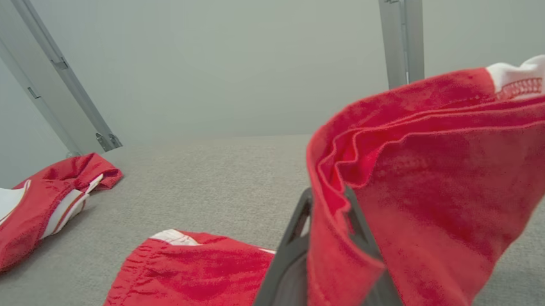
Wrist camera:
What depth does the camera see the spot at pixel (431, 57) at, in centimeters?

It's 57.0 cm away.

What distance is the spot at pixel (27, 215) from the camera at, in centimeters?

Looks like 37.8 cm.

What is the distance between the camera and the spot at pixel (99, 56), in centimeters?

That's 98.4 cm.

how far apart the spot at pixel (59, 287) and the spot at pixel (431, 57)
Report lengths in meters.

0.641 m

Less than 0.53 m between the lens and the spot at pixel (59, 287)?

Yes

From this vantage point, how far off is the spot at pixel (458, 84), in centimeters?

Depth: 11.5 cm.

